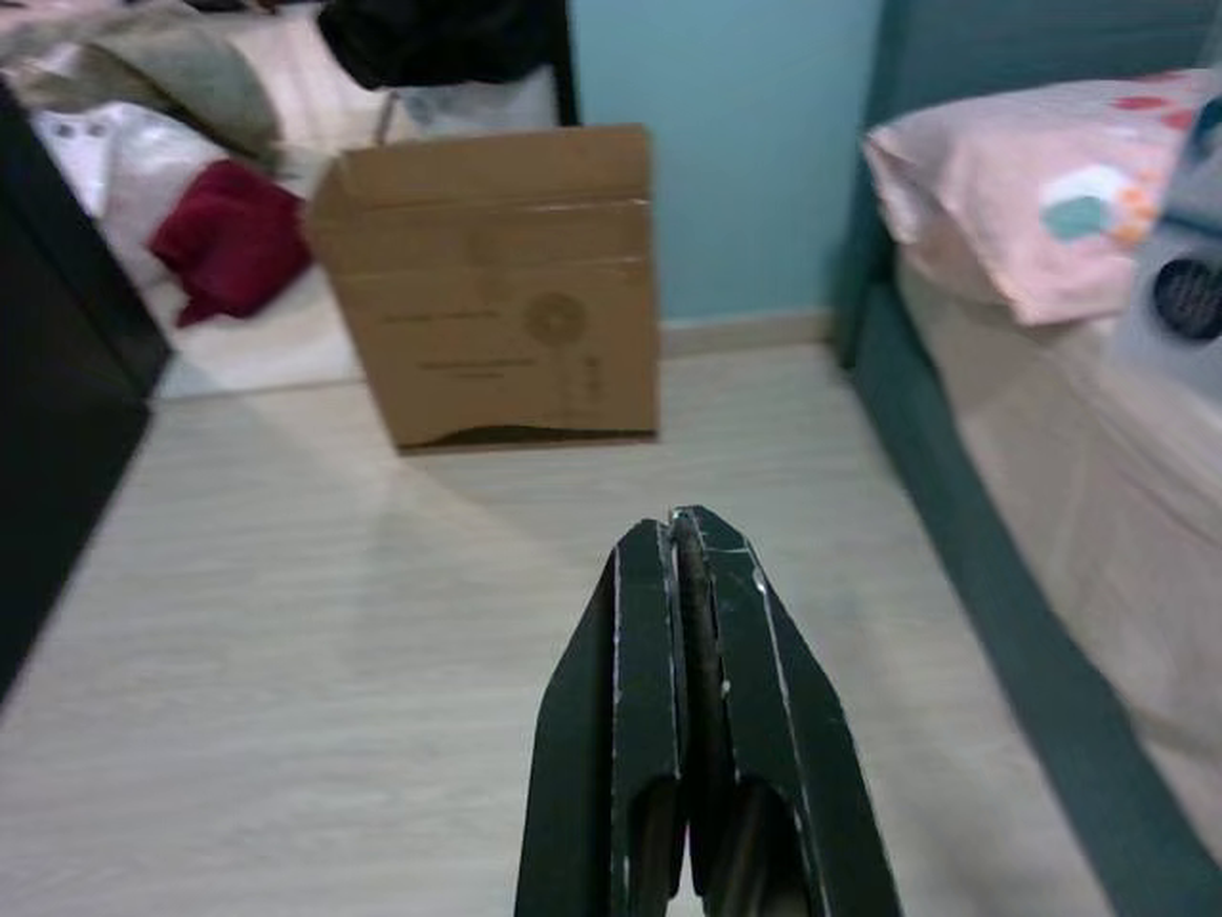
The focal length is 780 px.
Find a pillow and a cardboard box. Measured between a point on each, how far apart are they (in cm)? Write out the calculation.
Pillow: at (1020, 195), depth ≈ 72.2 cm
Cardboard box: at (489, 258), depth ≈ 94.5 cm
Difference in the image plane ≈ 53.3 cm
Depth difference = 94.5 - 72.2 = 22.3 cm
Distance = √(difference in the image plane² + depth difference²) = √(53.3² + 22.3²) = 57.8 cm
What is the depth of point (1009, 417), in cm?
81.2
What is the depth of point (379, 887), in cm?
78.8
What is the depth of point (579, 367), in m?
1.077
